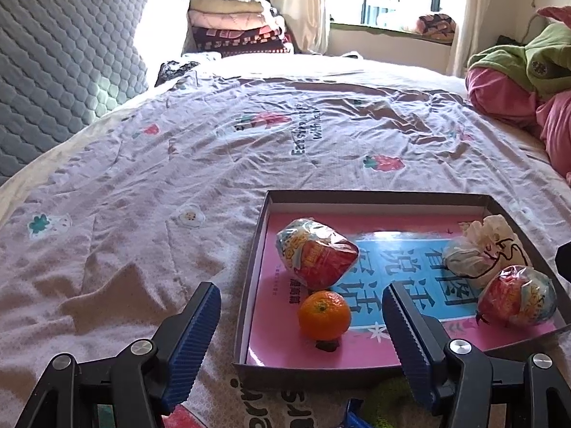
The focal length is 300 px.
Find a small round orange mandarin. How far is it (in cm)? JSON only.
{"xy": [325, 314], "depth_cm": 20.8}
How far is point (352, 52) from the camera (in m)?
2.379
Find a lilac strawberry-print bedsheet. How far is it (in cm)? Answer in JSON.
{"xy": [140, 187], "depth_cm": 37.7}
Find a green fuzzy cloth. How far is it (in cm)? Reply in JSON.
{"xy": [387, 415], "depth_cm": 15.4}
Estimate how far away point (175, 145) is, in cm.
49.0
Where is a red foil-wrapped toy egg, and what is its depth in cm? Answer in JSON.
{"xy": [316, 258], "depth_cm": 24.3}
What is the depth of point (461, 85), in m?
1.181
